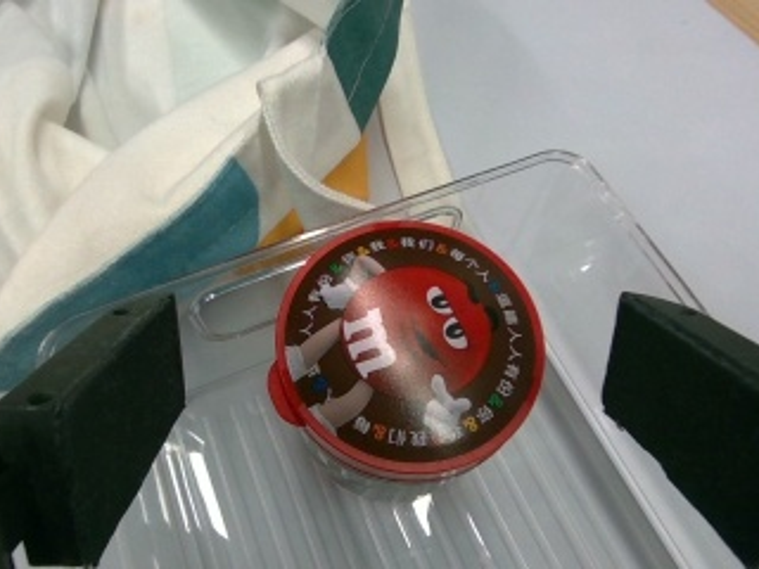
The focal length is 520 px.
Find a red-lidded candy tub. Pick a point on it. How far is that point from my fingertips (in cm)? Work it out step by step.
Where the fingertips would meet: pixel (390, 323), depth ≈ 11.2 cm
Red-lidded candy tub: pixel (411, 344), depth ≈ 11.9 cm
Forward = object depth − fingertip depth = 11.9 − 11.2 = 0.7 cm
Right of the fingertips ≈ 0.5 cm
Down from the fingertips ≈ 0.5 cm
Distance = √(forward² + right² + down²) = √(0.7² + 0.5² + 0.5²) = 1.0 cm
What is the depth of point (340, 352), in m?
0.119
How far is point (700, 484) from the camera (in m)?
0.078
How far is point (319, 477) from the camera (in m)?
0.180
